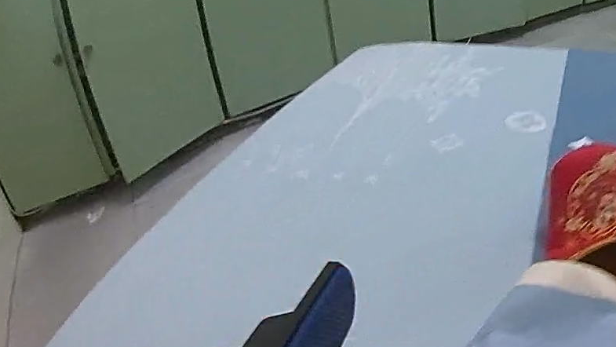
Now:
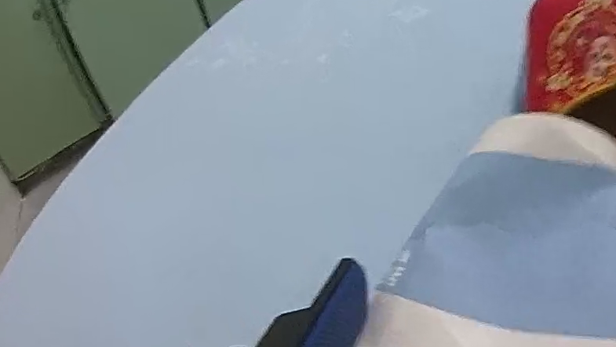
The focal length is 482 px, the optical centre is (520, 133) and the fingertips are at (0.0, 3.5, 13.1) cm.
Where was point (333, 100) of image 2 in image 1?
[383, 220]
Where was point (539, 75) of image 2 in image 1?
[559, 218]
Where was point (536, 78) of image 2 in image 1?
[557, 219]
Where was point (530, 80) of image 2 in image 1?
[552, 219]
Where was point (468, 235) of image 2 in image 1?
[517, 339]
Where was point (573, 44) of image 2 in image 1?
[586, 197]
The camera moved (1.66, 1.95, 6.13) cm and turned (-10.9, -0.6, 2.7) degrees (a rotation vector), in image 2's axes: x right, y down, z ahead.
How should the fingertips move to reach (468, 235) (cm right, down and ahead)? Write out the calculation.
Same point in image 1: (517, 339)
Lens distortion: noticeable, but triangulation still works here
Without the rotation = (517, 339) rotated by (10.9, 0.6, -2.7) degrees = (529, 237)
Shift in x = 529 - 468 = 61 px
Pixels from centre = 529 - 520 = 9 px
Depth = (focal length * move right - pixels from centre * move ahead) / shift = (482 * 1.66 - 9 * 6.13) / 61 = (800.12 - 55.17) / 61 = 744.95 / 61 = 12.2 cm
Right of the camera = (x - centre x) * depth / focal length = (468 - 520) * 12.2 / 482 = -1.3 cm
Down from the camera = (y - centre y) * depth / focal length = (235 - 133) * 12.2 / 482 = 2.6 cm
From the fingertips = (right, down, depth) - fingertips = (-1.3, 2.6, 12.2) - (0.0, 3.5, 13.1) = (-1.3, -0.9, -0.9) cm
Between the fingers? maybe
